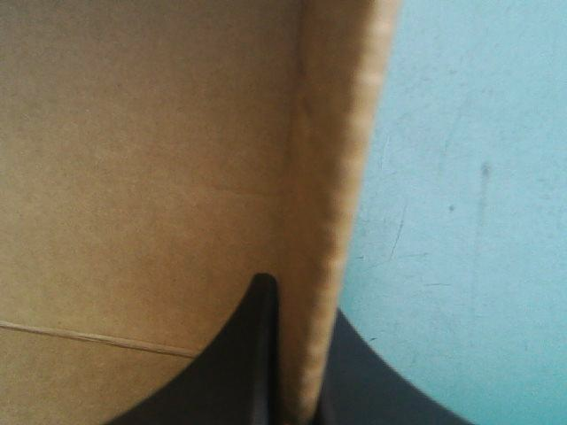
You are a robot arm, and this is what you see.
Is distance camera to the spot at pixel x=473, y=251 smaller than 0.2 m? no
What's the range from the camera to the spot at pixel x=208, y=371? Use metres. 0.074 m
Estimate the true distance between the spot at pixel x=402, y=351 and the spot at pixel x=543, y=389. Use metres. 0.097 m
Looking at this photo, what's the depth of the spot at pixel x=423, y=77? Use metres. 0.332 m
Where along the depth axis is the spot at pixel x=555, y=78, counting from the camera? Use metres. 0.329 m
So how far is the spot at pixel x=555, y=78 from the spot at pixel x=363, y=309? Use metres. 0.223 m
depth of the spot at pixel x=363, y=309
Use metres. 0.309 m
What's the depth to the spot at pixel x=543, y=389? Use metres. 0.299 m
